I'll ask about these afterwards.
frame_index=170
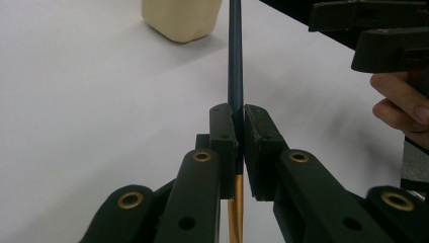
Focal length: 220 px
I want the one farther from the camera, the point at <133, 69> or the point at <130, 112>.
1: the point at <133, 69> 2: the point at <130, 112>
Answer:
1
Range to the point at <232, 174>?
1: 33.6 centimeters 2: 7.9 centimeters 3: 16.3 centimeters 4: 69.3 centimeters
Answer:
2
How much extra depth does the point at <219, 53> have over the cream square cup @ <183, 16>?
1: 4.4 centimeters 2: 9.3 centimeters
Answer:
1
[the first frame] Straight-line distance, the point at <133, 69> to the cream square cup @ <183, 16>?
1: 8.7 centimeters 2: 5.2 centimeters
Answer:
1
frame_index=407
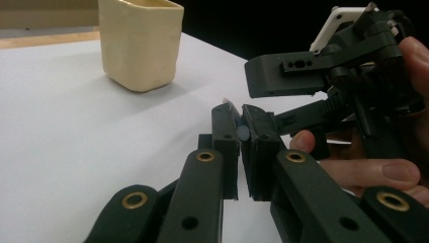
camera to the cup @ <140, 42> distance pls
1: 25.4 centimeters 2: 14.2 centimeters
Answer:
1
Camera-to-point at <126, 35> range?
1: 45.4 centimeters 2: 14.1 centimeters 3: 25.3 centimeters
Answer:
3
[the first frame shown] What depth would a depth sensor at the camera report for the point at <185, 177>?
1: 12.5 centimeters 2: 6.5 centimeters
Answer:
2
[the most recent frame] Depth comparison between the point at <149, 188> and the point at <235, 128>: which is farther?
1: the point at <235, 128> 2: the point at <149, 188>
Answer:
1
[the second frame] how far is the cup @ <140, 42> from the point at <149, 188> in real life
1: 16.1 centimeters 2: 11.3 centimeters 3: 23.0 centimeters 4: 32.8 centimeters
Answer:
3
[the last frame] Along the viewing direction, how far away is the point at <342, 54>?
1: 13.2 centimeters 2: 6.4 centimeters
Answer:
1
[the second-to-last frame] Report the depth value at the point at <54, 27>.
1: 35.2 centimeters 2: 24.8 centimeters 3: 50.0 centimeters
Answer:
2
